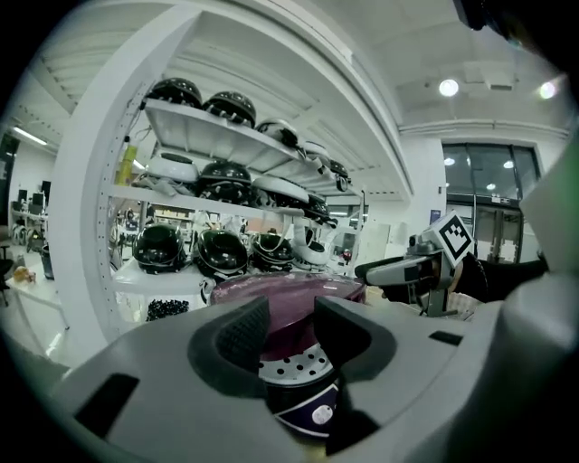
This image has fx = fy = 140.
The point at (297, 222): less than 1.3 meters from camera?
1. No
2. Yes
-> 2.
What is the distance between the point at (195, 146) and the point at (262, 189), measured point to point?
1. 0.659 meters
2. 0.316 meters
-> 1.
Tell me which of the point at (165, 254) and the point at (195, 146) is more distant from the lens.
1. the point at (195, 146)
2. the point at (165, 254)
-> 1.
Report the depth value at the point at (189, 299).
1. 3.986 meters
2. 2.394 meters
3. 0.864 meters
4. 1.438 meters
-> 3.
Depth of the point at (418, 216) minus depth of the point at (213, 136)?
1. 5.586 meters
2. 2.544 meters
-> 2.
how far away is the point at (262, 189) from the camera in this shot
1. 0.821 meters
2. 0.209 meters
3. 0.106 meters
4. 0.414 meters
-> 1.
